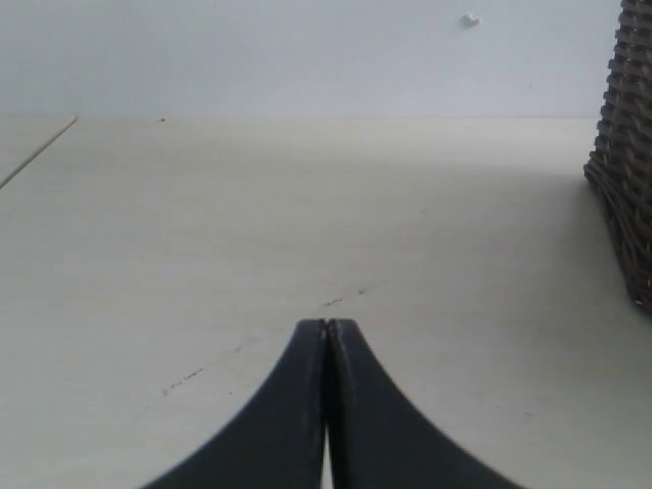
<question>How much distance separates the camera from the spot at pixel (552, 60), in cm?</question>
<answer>61.2 cm</answer>
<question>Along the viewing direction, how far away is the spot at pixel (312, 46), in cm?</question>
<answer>61.6 cm</answer>
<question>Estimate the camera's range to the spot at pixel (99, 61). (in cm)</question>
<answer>64.3 cm</answer>
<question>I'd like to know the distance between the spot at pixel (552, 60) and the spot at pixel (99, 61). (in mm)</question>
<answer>568 mm</answer>
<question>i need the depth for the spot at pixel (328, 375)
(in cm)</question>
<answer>9.7 cm</answer>
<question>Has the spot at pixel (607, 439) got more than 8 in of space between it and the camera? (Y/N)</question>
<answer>Y</answer>
